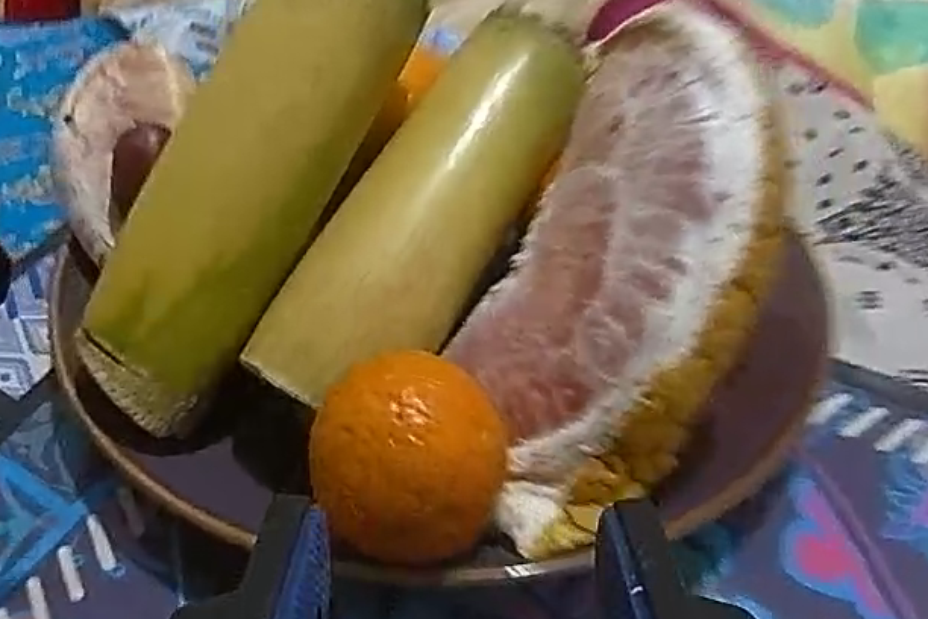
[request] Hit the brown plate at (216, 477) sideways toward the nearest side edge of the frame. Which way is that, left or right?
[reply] left
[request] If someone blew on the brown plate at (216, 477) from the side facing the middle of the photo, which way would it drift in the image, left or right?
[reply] left
